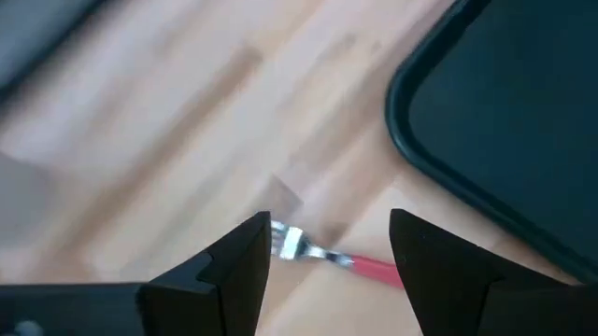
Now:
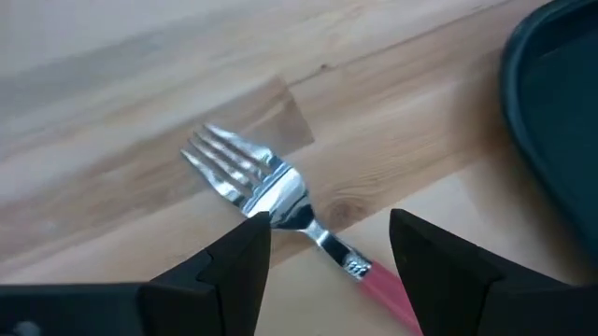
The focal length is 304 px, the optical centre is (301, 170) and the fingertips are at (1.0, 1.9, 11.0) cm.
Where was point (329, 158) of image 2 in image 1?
[314, 207]
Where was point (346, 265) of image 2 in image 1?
[341, 262]
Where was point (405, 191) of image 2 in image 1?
[365, 208]
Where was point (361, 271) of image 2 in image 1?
[350, 263]
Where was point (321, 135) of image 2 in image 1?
[306, 197]
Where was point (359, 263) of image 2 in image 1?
[348, 259]
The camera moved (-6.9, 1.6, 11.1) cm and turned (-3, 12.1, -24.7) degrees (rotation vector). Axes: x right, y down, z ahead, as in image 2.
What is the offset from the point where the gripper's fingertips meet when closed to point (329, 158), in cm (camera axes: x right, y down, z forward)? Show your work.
Same point in image 1: (314, 207)
Lens distortion: small
With the camera's turn undone = (314, 207) rotated by (3, -12.1, 24.7) degrees = (238, 180)
Parallax in x = 238 − 329 = -91 px
Pixels from centre = 238 − 301 = -63 px
Depth = (focal length × move right − pixels from centre × move ahead) / parallax = (304 × (-6.9) − (-63) × 11.1) / (-91) = (-2097.6 − (-699.3)) / (-91) = -1398.3 / (-91) = 15.4 cm
Right of the camera = (x − centre x) × depth / focal length = (329 − 301) × 15.4 / 304 = 1.4 cm
Down from the camera = (y − centre y) × depth / focal length = (158 − 170) × 15.4 / 304 = -0.6 cm
Offset = (right, down, depth) − fingertips = (1.4, -0.6, 15.4) − (1.0, 1.9, 11.0) = (0.4, -2.5, 4.4) cm
Is that point where the fingertips would close? no
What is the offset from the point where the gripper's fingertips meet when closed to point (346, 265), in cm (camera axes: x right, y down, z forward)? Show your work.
Same point in image 1: (341, 262)
Lens distortion: small
With the camera's turn undone = (341, 262) rotated by (3, -12.1, 24.7) degrees = (240, 241)
Parallax in x = 240 − 346 = -106 px
Pixels from centre = 240 − 301 = -61 px
Depth = (focal length × move right − pixels from centre × move ahead) / parallax = (304 × (-6.9) − (-61) × 11.1) / (-106) = (-2097.6 − (-677.1)) / (-106) = -1420.5 / (-106) = 13.4 cm
Right of the camera = (x − centre x) × depth / focal length = (346 − 301) × 13.4 / 304 = 2.0 cm
Down from the camera = (y − centre y) × depth / focal length = (265 − 170) × 13.4 / 304 = 4.2 cm
Offset = (right, down, depth) − fingertips = (2.0, 4.2, 13.4) − (1.0, 1.9, 11.0) = (1.0, 2.3, 2.4) cm
Is that point where the fingertips would close? no
